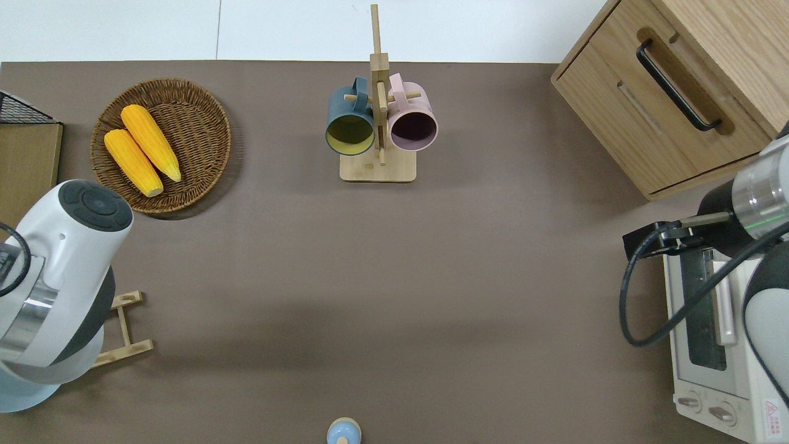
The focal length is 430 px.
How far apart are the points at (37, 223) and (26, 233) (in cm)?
2.1
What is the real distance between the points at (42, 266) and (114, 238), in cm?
6.1
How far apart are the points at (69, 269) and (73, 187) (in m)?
0.082
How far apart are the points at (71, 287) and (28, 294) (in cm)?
3.1
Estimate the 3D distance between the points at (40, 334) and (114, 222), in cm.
11.7
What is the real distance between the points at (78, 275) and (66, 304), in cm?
2.8
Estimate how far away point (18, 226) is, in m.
0.428
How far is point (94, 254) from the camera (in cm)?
41.4
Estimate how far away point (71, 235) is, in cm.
40.1
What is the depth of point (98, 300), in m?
0.419
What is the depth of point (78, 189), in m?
0.422
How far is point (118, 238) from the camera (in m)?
0.436
